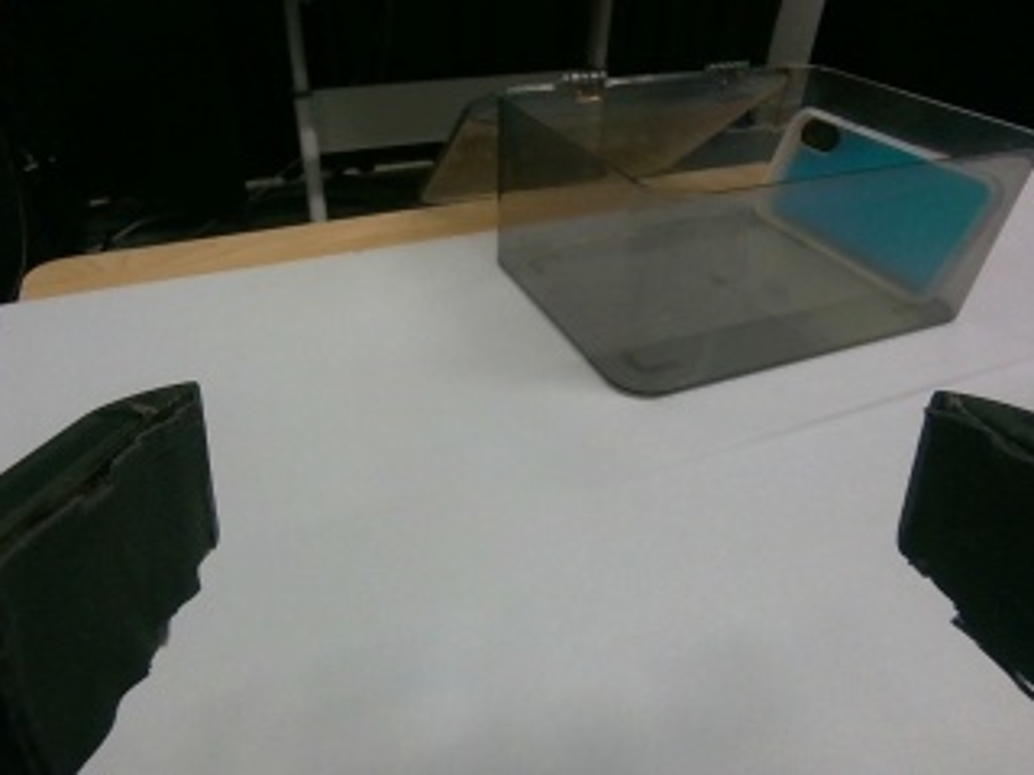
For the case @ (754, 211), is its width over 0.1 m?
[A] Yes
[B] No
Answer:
[A]
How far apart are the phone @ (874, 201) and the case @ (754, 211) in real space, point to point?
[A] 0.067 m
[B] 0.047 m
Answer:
[A]
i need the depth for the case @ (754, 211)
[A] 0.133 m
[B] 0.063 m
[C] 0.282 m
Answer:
[C]
